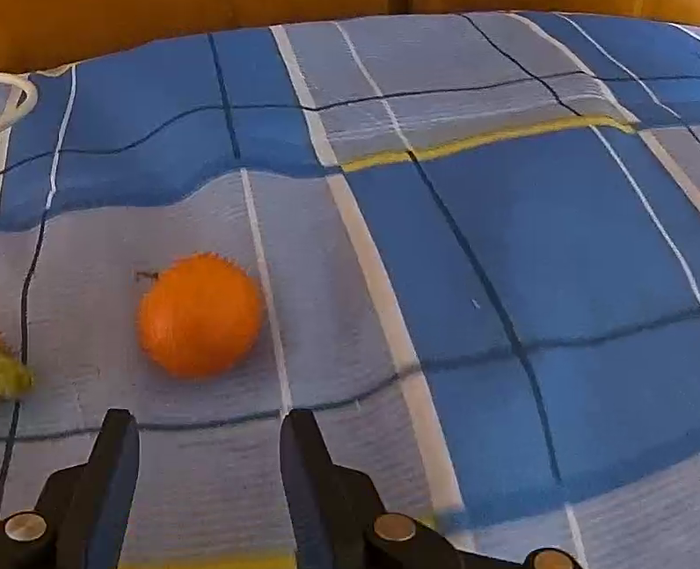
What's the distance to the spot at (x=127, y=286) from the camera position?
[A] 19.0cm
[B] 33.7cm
[A] 19.0cm
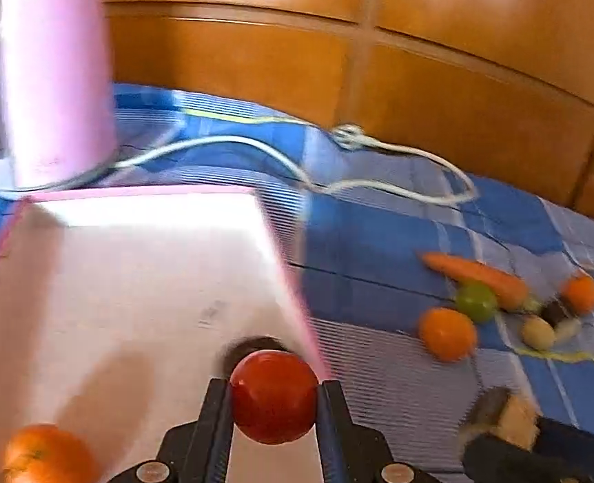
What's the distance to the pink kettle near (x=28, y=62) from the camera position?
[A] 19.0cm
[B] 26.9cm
[B] 26.9cm
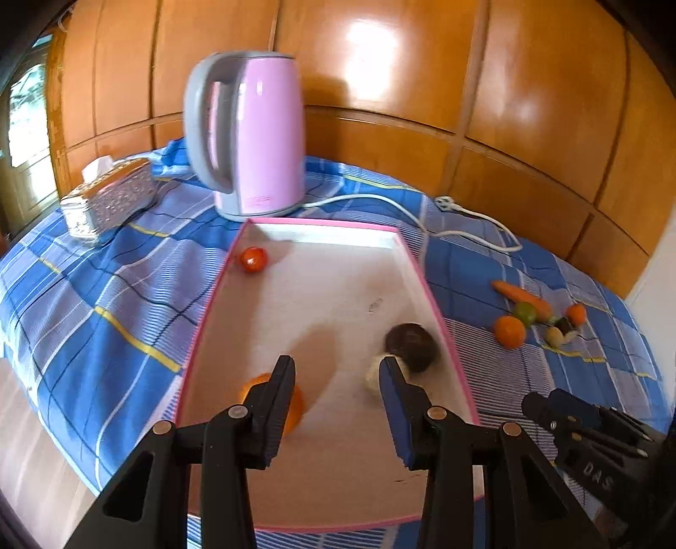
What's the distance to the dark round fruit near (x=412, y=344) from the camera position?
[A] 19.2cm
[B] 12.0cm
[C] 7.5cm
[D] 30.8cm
[A] 19.2cm
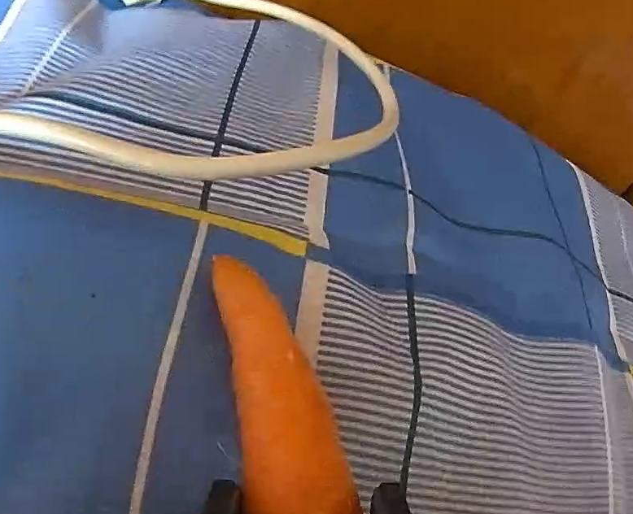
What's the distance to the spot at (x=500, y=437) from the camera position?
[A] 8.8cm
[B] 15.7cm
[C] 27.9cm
[B] 15.7cm
